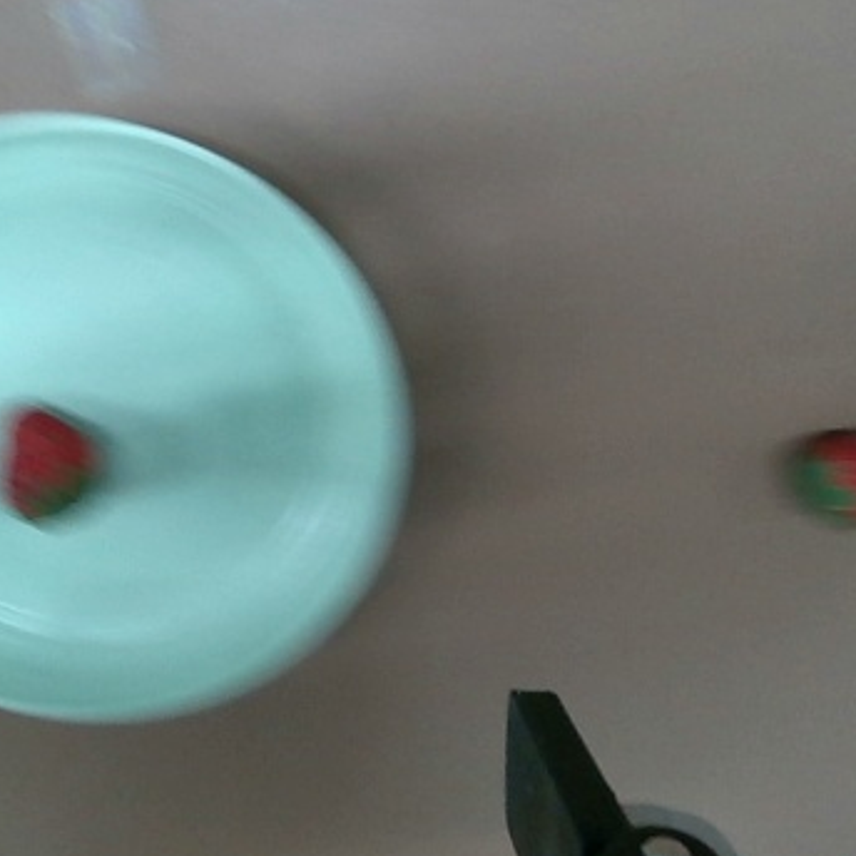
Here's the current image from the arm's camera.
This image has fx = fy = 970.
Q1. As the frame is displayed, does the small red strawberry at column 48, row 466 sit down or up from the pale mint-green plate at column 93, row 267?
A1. down

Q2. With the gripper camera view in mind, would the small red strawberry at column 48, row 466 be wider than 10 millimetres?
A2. Yes

